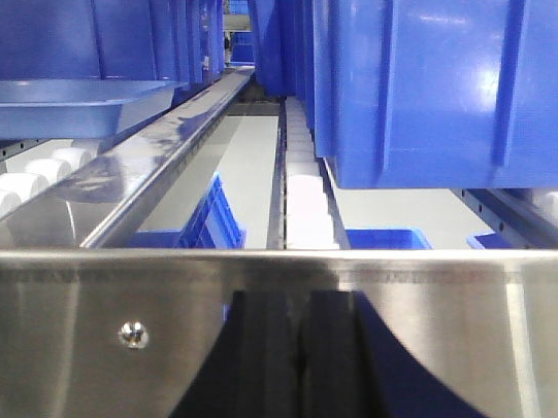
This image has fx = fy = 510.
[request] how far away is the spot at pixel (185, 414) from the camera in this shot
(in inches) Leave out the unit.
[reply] 2.9
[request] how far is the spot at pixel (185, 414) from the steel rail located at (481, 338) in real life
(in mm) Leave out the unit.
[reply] 128
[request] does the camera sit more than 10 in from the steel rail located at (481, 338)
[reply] no
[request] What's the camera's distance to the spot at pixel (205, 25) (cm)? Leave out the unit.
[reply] 75.4
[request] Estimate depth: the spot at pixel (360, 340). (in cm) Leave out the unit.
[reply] 9.4
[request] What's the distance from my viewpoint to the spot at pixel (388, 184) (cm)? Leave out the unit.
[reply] 29.2
